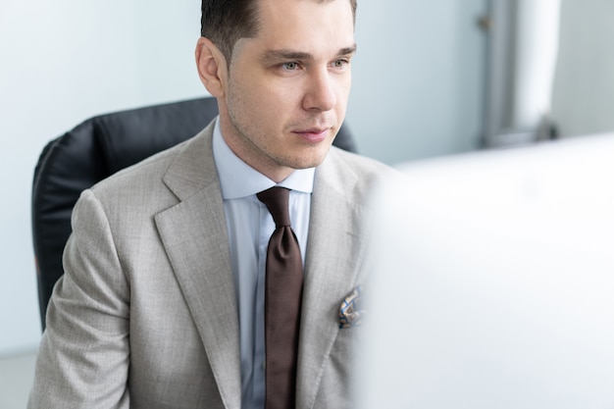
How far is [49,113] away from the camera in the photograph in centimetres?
233

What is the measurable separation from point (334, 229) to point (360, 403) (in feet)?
1.73

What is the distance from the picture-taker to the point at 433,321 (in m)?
0.64

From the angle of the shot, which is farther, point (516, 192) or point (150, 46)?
point (150, 46)

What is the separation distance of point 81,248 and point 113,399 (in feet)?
0.71

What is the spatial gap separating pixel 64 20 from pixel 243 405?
148cm

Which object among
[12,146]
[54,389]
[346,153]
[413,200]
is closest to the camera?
[413,200]

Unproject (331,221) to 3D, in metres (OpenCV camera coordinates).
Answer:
(0.04, 0.02, 1.20)

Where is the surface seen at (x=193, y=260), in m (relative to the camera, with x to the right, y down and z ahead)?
(-0.16, 0.08, 1.16)

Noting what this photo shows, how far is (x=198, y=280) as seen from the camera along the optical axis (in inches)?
45.6

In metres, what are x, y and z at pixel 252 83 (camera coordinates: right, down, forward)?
(-0.07, -0.16, 1.10)

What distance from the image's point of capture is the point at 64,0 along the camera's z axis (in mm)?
2266

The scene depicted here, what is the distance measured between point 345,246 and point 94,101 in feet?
4.64

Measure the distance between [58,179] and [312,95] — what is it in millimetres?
521

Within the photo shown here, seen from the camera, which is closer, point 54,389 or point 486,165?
point 486,165

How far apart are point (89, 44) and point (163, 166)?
4.10ft

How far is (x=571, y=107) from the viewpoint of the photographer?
2.68 metres

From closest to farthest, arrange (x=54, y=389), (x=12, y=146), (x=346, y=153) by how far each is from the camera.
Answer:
(x=54, y=389) < (x=346, y=153) < (x=12, y=146)

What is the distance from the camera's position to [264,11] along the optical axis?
1.06 meters

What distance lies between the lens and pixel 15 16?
2.22 meters

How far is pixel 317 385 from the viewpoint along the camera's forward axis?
1156 millimetres

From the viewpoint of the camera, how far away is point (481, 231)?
0.64m

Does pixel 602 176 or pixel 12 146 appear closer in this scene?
pixel 602 176
